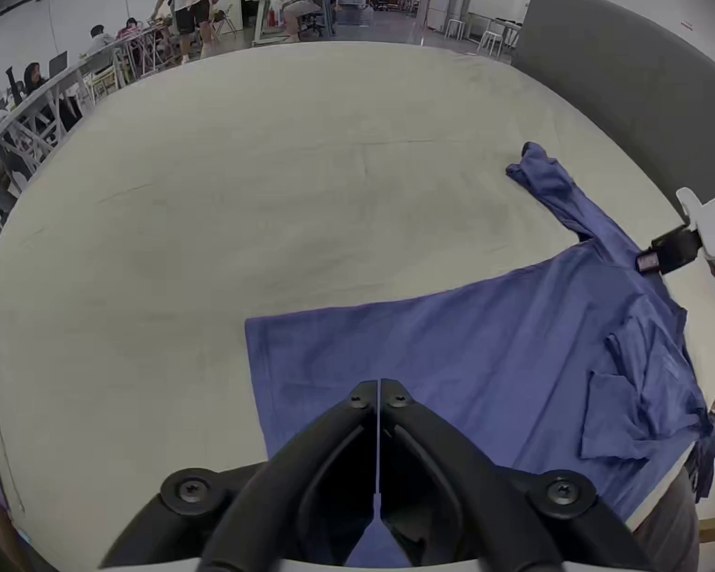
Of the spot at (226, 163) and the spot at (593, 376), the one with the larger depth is the spot at (226, 163).
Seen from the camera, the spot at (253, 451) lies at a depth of 16.6 cm.
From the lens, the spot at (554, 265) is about 24.7 cm away.
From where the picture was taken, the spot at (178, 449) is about 15.8 cm away.
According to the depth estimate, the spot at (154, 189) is 29.3 cm from the camera.
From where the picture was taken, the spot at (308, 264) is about 24.5 cm away.
